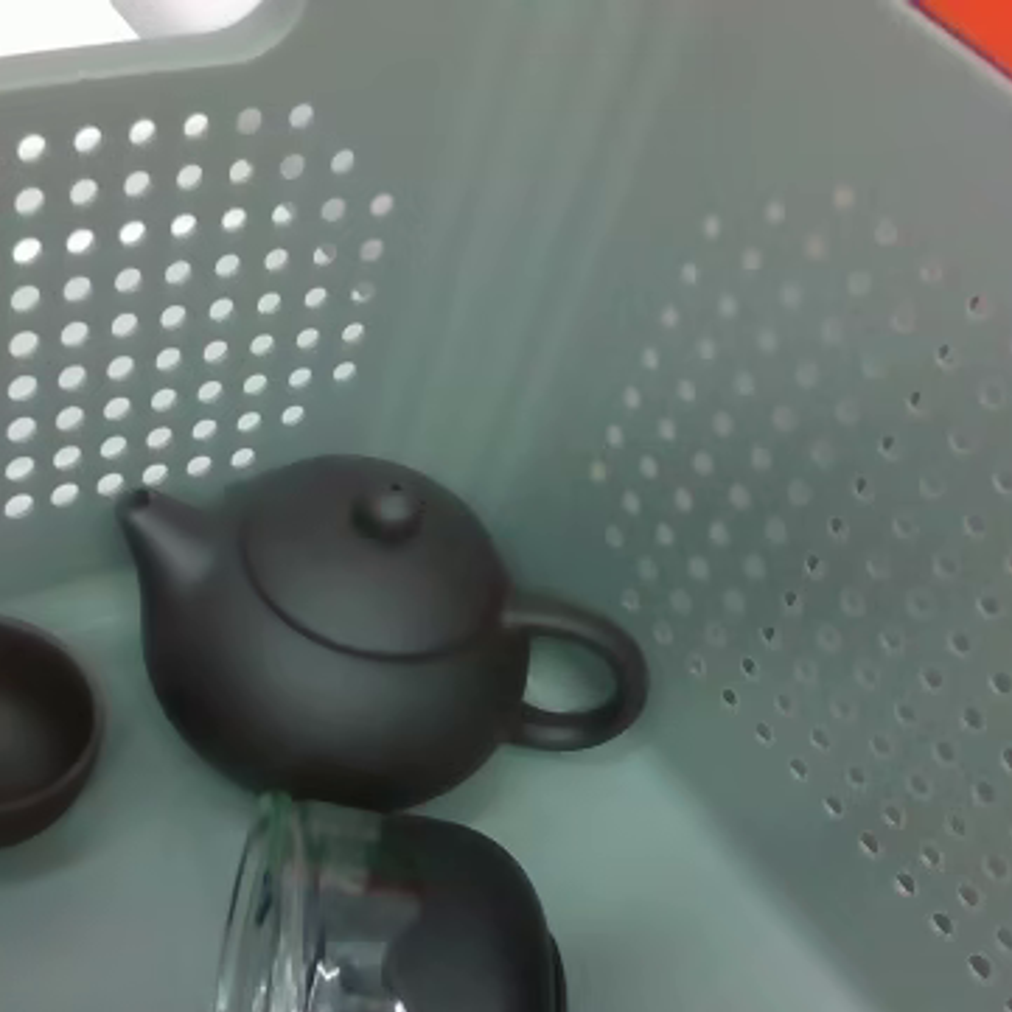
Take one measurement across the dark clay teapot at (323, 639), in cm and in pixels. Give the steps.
True size ≈ 8.6 cm
Opposite edges: (150, 673), (549, 597)
Apparent size = √((549 - 150)² + (673 - 597)²) = 406 px
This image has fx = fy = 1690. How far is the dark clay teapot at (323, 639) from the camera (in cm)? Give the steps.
Depth = focal length · true size / apparent size = 1690 · 8.6 / 406 = 35.8 cm
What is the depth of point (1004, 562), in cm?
29.2
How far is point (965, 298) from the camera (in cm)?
28.1
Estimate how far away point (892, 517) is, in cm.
30.8
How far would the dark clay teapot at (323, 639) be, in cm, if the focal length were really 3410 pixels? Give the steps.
Depth = focal length · true size / apparent size = 3410 · 8.6 / 406 = 72.2 cm
